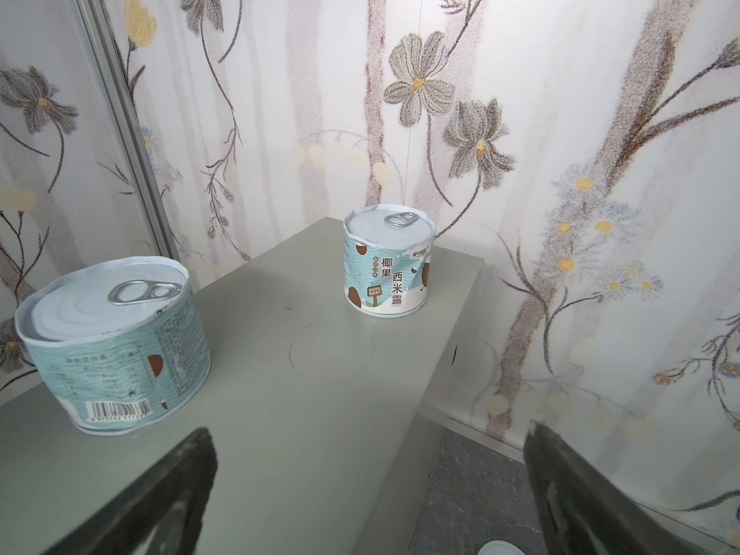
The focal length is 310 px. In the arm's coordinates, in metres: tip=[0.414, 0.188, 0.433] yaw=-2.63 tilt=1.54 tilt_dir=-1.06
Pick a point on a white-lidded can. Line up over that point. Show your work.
White-lidded can: at (108, 327)
Going straight down, the gripper lands: below the image
Offset right in the image ≈ -0.124 m
Offset up in the image ≈ 0.063 m
Image right, in the arm's axes = (cos(yaw), sin(yaw)) = (cos(-2.63), sin(-2.63)) = (-0.872, -0.490)
Image up, in the arm's axes = (-sin(yaw), cos(yaw)) = (0.490, -0.872)
Move = offset right · image right + offset up · image up = -0.124 · (-0.872, -0.490) + 0.063 · (0.490, -0.872) = (0.139, 0.006) m
New position = tip + move = (0.414, 0.188) + (0.139, 0.006) = (0.553, 0.194) m
Distance to move = √(0.139² + 0.006²) = 0.139 m
Already lined up (within 0.02 m)? 0.139 ≥ 0.02, so no
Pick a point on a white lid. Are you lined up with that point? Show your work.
White lid: at (74, 311)
Going straight down, the gripper lands: below the image
Offset right in the image ≈ -0.148 m
Offset up in the image ≈ 0.073 m
Image right, in the arm's axes = (cos(yaw), sin(yaw)) = (cos(-2.63), sin(-2.63)) = (-0.872, -0.490)
Image up, in the arm's axes = (-sin(yaw), cos(yaw)) = (0.490, -0.872)
Move = offset right · image right + offset up · image up = -0.148 · (-0.872, -0.490) + 0.073 · (0.490, -0.872) = (0.165, 0.009) m
New position = tip + move = (0.414, 0.188) + (0.165, 0.009) = (0.579, 0.197) m
Distance to move = √(0.165² + 0.009²) = 0.165 m
Lined up (within 0.02 m)? 0.165 ≥ 0.02, so no
